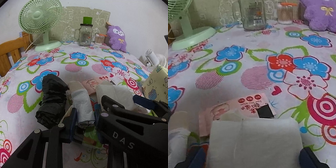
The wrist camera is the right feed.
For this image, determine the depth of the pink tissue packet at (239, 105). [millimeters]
169 mm
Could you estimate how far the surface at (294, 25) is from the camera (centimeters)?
43.7 cm
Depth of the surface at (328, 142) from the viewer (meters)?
0.124 m
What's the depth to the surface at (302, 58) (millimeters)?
258 mm
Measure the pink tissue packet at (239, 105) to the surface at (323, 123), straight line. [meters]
0.103 m
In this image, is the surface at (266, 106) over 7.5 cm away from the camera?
yes
